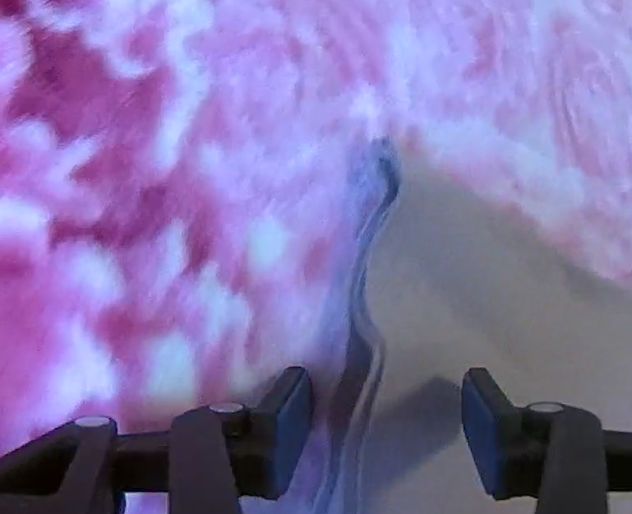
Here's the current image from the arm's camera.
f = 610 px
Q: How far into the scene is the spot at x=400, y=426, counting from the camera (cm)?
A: about 16.2 cm
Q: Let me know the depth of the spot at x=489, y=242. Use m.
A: about 0.195 m
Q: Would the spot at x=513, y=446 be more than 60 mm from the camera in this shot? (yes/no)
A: yes
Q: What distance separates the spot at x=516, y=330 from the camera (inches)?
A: about 7.5 in
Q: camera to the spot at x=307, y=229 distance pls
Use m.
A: about 0.171 m
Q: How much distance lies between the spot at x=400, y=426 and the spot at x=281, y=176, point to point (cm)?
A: about 7.7 cm
